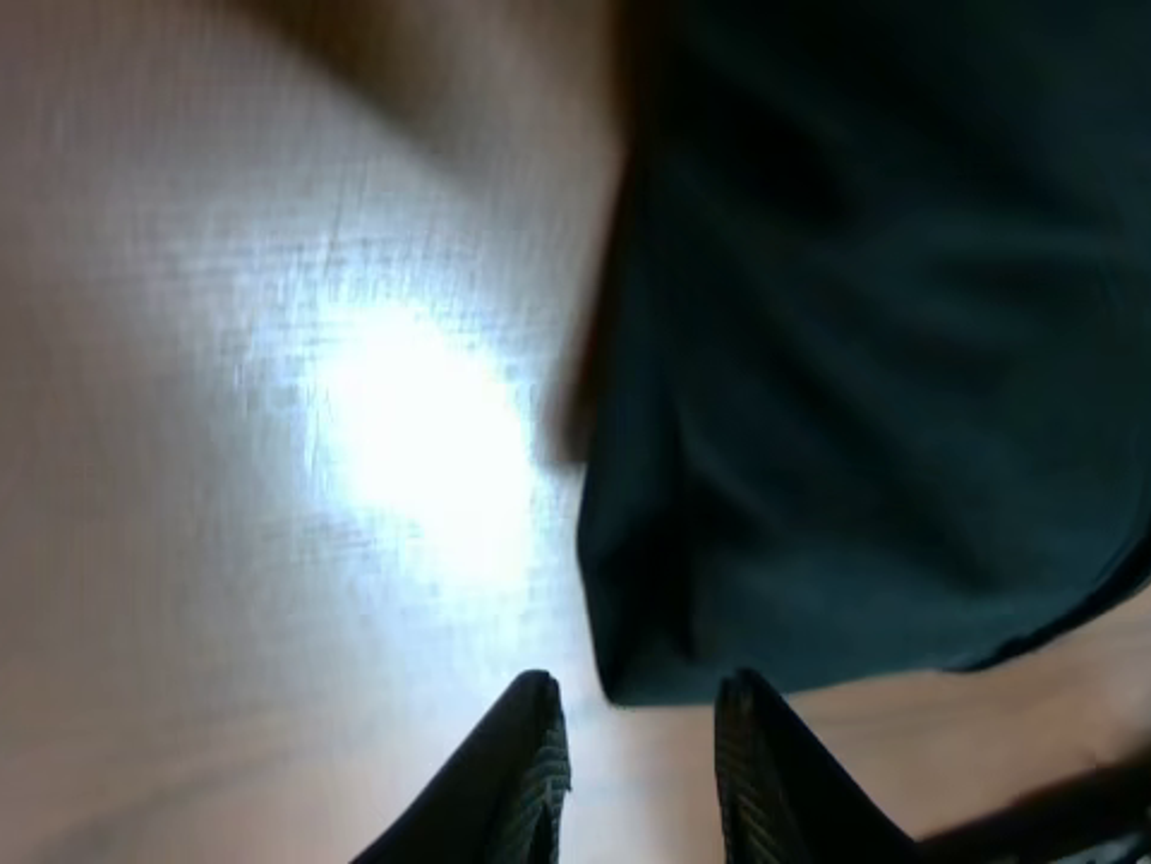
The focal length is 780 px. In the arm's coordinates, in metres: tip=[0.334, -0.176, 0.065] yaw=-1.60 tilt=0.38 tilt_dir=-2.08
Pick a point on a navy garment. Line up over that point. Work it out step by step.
Navy garment: pixel (989, 229)
Spot straight below the gripper: (509, 390)
Gap right in the picture ~ 0.102 m
Gap up in the picture ~ 0.022 m
Picture right, in the arm's axes = (cos(yaw), sin(yaw)) = (cos(-1.60), sin(-1.60)) = (-0.029, -1.000)
Picture up, in the arm's axes = (-sin(yaw), cos(yaw)) = (1.000, -0.029)
Move = gap right * picture right + gap up * picture up = 0.102 * (-0.029, -1.000) + 0.022 * (1.000, -0.029) = (0.019, -0.103) m
Goal = tip + move = (0.334, -0.176) + (0.019, -0.103) = (0.353, -0.279) m
Distance to move = sqrt(0.019**2 + (-0.103)**2) = 0.105 m
Lined up already (within 0.02 m)? 0.105 >= 0.02, so no
